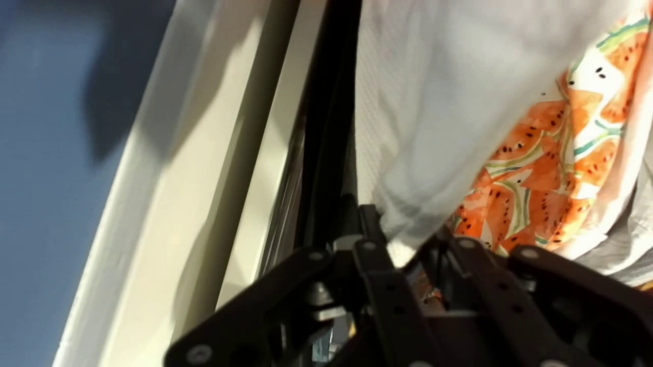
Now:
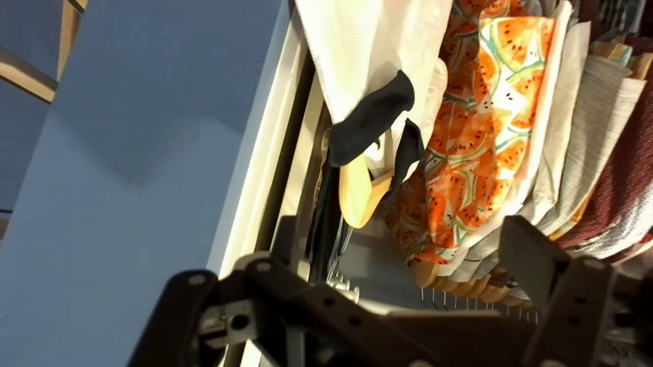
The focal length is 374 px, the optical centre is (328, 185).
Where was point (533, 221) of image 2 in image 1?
[626, 261]
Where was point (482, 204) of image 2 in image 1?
[544, 233]
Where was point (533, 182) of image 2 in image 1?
[627, 204]
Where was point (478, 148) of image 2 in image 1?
[530, 150]
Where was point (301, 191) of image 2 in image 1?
[271, 226]
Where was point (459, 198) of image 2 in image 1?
[504, 221]
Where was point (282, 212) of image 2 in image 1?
[236, 263]
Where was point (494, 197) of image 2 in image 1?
[565, 224]
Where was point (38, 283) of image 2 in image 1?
out of view
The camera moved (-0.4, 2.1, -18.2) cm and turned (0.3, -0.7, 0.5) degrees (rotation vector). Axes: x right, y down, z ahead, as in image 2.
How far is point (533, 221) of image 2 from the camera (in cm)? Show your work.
Match in image 1: (626, 261)
Lens distortion: small
With the camera's turn undone = (626, 261) rotated by (-0.3, 0.7, -0.5) degrees = (635, 261)
Parallax in x = 635 - 533 = 102 px
Pixels from centre = 635 - 328 = 307 px
Depth = (focal length * move right - pixels from centre * move ahead) / parallax = (374 * (-0.4) - 307 * (-18.2)) / 102 = (-149.6 - (-5587.4)) / 102 = 5437.8 / 102 = 53.3 cm
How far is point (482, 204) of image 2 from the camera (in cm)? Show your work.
Match in image 1: (544, 233)
Lens distortion: small
With the camera's turn undone = (544, 233) rotated by (-0.3, 0.7, -0.5) degrees = (551, 233)
Parallax in x = 551 - 482 = 69 px
Pixels from centre = 551 - 328 = 223 px
Depth = (focal length * move right - pixels from centre * move ahead) / parallax = (374 * (-0.4) - 223 * (-18.2)) / 69 = (-149.6 - (-4058.6)) / 69 = 3909 / 69 = 56.7 cm
